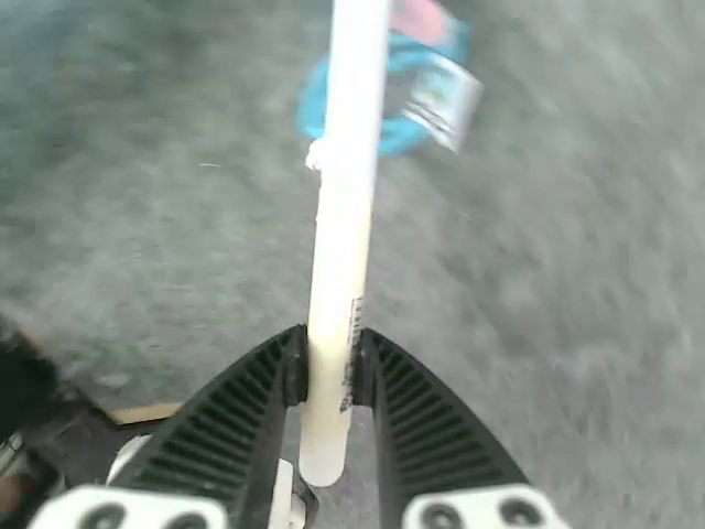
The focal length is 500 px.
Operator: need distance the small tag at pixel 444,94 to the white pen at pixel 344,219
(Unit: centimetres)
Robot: 13.5 cm
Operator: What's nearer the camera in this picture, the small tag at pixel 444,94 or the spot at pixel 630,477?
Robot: the small tag at pixel 444,94
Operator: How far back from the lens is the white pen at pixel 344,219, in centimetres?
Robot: 11.6 cm
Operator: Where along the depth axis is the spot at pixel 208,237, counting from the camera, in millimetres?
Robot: 232 mm
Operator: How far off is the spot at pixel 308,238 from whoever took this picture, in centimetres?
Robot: 23.7 cm
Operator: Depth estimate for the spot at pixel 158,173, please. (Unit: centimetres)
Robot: 22.3 cm
